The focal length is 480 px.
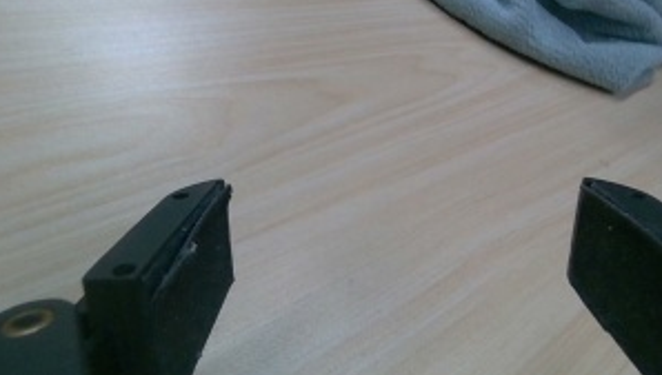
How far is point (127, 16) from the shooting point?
228 millimetres

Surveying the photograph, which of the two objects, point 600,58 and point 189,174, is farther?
point 600,58

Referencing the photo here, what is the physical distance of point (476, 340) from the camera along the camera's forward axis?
16.5 centimetres

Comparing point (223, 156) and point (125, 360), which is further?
point (223, 156)

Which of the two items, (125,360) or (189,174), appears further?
(189,174)

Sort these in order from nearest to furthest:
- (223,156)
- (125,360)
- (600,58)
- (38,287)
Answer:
(125,360)
(38,287)
(223,156)
(600,58)

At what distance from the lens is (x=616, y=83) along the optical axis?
1.035 feet

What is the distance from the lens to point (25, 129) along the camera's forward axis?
17.0 cm

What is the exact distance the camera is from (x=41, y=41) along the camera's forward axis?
0.658 feet

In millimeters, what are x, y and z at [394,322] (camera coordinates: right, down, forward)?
(21, 45, 161)

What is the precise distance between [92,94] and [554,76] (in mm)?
278

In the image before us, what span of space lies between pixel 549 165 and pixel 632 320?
0.593 feet

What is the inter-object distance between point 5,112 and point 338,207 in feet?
0.402

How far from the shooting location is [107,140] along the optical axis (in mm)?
177

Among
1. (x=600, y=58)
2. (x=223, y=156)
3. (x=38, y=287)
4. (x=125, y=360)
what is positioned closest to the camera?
(x=125, y=360)

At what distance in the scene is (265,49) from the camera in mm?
241

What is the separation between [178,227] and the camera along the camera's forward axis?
78 mm

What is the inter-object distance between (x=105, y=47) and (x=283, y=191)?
103 millimetres

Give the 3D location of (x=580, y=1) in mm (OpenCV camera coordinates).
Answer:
(167, -125, 311)

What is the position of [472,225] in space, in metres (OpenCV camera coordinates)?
(0.060, 0.016, 0.202)

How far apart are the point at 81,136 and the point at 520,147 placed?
20.4 centimetres

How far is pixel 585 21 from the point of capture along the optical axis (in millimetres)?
324

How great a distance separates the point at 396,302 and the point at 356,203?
4.4cm
